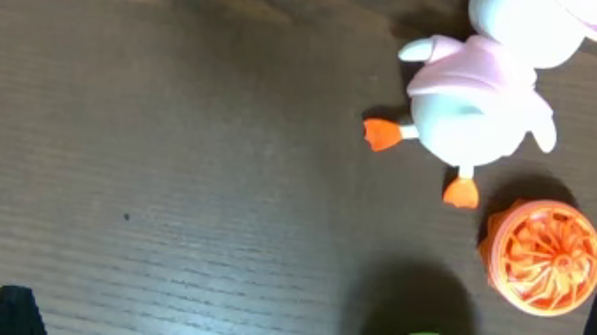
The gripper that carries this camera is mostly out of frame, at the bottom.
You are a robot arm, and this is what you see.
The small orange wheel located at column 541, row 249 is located 7.7 in from the end effector's fingertips.
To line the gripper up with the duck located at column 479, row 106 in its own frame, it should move 2.9 in right and 1.0 in down.
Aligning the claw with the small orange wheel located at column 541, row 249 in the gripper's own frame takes 4.3 in right and 3.7 in down.
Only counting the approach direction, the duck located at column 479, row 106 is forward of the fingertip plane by 5.5 in.
